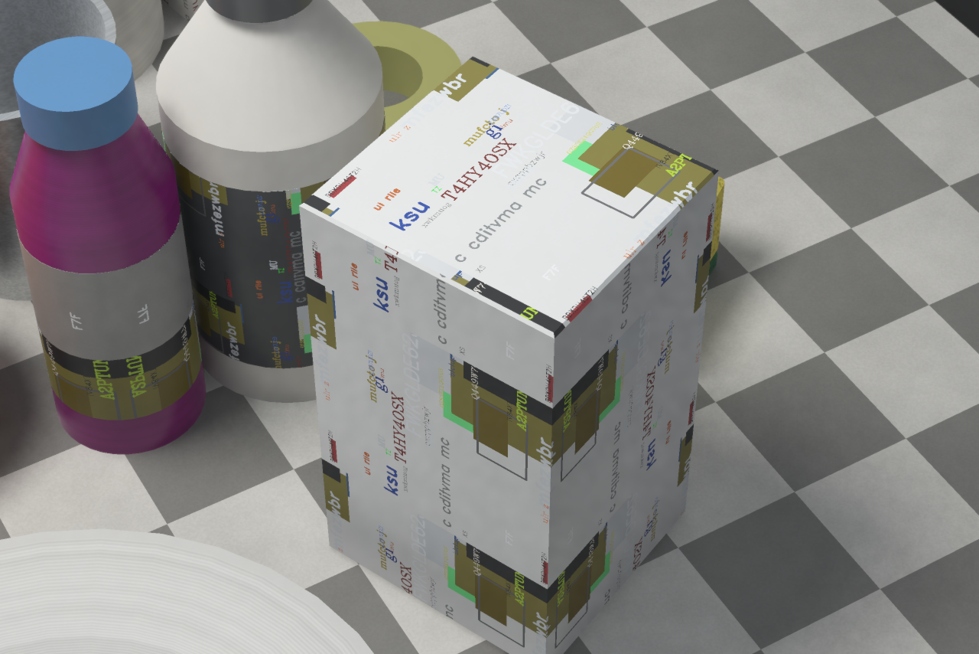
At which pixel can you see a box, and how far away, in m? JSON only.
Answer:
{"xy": [507, 353], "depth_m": 0.493}

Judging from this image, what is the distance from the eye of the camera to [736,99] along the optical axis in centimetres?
73.4

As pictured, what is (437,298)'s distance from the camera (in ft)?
1.631

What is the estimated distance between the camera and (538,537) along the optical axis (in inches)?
20.95

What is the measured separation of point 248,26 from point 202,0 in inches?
7.95

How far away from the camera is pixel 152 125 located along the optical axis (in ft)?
2.382

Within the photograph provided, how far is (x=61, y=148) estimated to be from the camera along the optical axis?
551 millimetres

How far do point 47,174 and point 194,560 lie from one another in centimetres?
10.9

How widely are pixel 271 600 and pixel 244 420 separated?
0.261 ft

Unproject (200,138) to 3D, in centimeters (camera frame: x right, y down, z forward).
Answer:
(-7.6, -5.0, 57.2)

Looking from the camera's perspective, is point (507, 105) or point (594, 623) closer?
point (507, 105)

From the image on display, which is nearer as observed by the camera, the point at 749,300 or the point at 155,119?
the point at 749,300

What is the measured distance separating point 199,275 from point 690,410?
0.479ft

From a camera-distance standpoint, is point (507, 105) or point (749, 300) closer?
point (507, 105)

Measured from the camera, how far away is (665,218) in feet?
1.655

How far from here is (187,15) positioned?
0.762 metres

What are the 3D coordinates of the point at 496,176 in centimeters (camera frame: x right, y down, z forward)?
(0.2, -3.6, 51.4)

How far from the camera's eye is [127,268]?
1.885 feet
